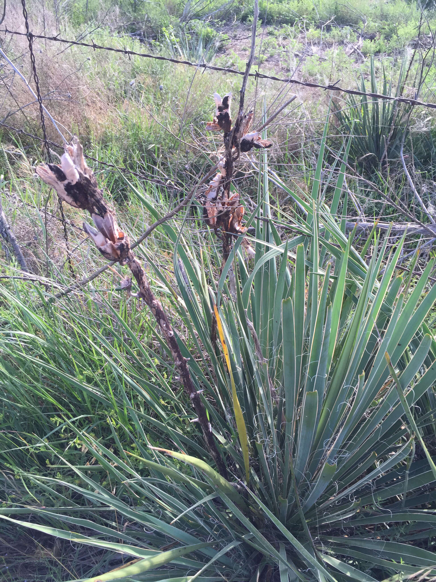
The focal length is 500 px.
Query: What's the real length of the dried seed pod located at <74, 180>, longest dimension?
Result: About 7.5 centimeters
